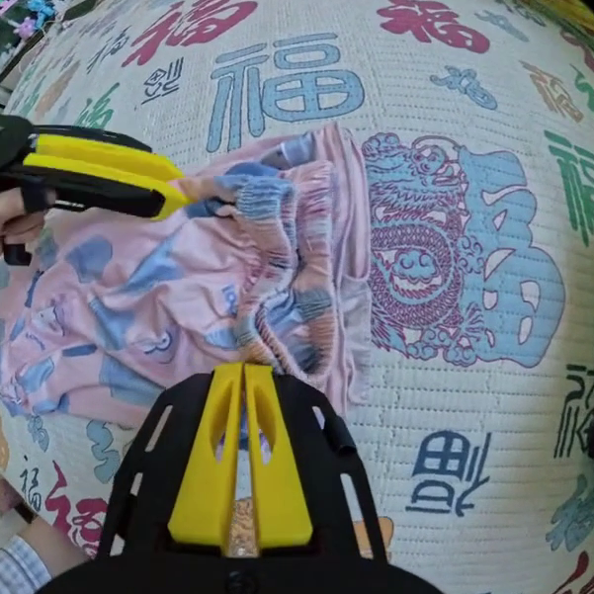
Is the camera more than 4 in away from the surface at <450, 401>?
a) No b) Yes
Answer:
b)
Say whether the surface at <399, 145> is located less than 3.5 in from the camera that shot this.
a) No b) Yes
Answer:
a)
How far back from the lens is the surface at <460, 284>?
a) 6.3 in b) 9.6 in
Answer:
a)
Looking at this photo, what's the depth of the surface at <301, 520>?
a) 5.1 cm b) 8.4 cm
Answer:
a)
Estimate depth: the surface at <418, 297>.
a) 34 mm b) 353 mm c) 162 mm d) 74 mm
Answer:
c)
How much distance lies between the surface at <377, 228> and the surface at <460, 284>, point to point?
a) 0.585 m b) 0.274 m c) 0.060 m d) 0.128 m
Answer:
c)
